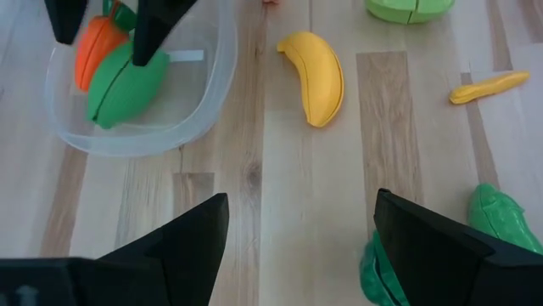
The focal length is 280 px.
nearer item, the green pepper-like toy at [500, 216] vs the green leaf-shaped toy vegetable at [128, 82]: the green pepper-like toy
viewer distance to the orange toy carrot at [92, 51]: 25.0 centimeters
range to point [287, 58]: 27.0 centimeters
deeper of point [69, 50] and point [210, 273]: point [69, 50]
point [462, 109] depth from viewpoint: 23.6 centimeters
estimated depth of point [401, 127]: 23.9 centimeters
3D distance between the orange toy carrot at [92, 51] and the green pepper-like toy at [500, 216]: 35.8 centimeters
